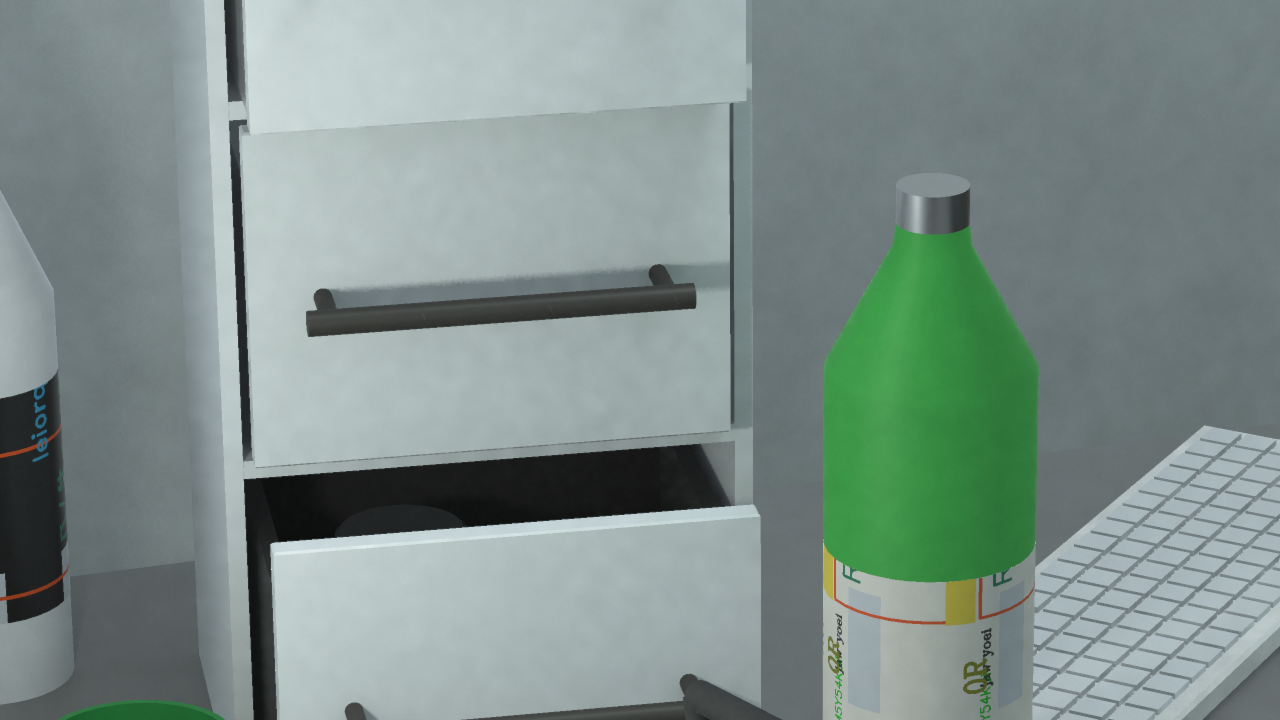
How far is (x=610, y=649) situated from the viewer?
2171 millimetres

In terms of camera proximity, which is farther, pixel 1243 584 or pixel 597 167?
pixel 1243 584

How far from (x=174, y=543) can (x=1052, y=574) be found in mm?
614

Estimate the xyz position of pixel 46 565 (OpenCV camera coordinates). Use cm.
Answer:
(-27.1, 9.4, 235.9)

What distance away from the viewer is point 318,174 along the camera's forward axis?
2.14m

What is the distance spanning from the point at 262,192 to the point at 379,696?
0.22m

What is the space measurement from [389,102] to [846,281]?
863 mm

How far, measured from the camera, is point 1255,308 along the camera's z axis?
9.885ft

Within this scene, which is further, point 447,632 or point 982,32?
point 982,32

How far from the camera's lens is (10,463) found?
2.33m

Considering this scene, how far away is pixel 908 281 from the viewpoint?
208.4cm

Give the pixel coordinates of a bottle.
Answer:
[930,482]

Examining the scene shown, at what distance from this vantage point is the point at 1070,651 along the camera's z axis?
93.30 inches

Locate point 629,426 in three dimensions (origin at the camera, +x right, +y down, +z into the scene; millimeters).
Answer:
(-4, 28, 2207)

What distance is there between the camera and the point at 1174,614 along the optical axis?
7.922 ft

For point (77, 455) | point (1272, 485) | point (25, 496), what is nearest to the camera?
point (25, 496)

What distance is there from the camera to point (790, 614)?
8.048ft

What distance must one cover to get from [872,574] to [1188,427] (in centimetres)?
94.6
